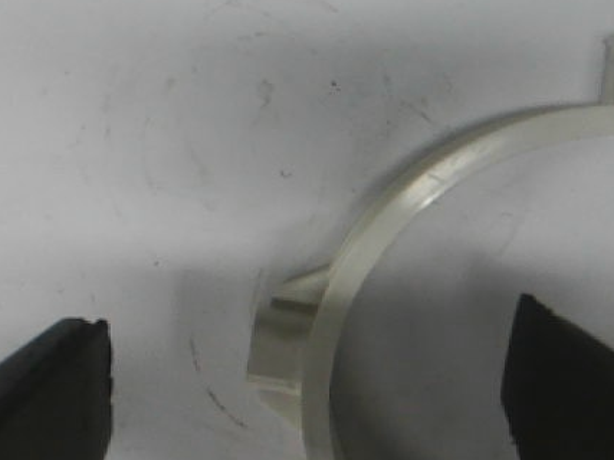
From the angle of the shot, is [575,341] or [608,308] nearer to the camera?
[575,341]

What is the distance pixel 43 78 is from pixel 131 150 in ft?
0.082

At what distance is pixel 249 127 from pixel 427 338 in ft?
0.204

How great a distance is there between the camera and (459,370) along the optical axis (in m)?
0.161

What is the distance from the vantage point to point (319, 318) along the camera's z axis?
14.5 centimetres

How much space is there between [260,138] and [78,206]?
0.144ft

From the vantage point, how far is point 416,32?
0.153 meters

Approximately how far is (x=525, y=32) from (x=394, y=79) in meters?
0.030

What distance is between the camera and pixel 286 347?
152mm

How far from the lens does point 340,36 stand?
0.504ft

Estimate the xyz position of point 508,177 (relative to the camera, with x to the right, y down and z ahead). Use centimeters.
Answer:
(4.5, -1.2, 15.6)

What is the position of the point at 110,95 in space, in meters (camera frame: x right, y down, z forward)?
(-0.044, -0.030, 0.156)

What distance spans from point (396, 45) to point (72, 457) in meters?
0.104

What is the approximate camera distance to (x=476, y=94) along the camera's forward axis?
0.154m

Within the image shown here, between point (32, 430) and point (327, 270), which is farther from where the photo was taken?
point (327, 270)

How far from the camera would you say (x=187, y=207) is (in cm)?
15.8

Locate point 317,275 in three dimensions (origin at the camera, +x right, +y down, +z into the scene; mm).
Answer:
(2, 10, 159)

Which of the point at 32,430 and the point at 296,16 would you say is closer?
the point at 32,430

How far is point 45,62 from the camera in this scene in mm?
156

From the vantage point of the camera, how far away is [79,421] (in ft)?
0.336
